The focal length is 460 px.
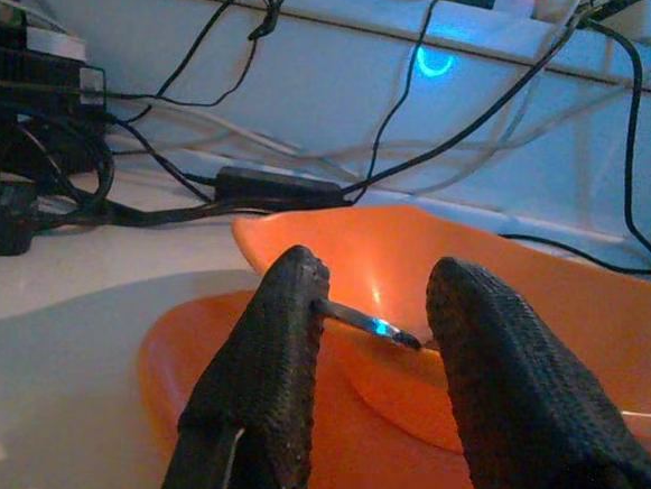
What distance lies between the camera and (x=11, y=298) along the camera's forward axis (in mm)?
242

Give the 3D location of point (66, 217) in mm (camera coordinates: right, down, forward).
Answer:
(-181, -19, 322)

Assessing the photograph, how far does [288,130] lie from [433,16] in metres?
0.190

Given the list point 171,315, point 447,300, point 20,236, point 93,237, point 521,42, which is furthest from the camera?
point 521,42

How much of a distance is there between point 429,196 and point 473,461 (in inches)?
18.64

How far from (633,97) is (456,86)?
0.163m

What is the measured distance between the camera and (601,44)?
0.440 meters

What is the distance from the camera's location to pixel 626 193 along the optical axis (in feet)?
1.382

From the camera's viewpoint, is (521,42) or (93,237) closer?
(93,237)

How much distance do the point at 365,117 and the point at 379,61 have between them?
0.059 meters

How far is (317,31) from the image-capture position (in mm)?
472

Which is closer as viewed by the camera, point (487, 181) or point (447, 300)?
point (447, 300)

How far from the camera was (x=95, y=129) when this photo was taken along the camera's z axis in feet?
1.542

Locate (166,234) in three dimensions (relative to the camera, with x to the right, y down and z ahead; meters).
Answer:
(-0.126, -0.007, 0.362)

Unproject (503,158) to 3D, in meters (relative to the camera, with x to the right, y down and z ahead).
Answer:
(0.202, -0.097, 0.505)

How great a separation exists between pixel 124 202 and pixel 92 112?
0.117 m

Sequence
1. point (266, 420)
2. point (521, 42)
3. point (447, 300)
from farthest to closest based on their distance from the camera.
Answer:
1. point (521, 42)
2. point (447, 300)
3. point (266, 420)

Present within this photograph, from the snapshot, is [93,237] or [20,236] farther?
[93,237]

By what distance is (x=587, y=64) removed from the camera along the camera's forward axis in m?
0.449

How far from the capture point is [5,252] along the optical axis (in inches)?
10.90

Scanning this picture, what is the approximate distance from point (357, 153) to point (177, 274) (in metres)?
0.273

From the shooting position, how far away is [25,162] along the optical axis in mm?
375

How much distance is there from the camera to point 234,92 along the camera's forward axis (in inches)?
19.65
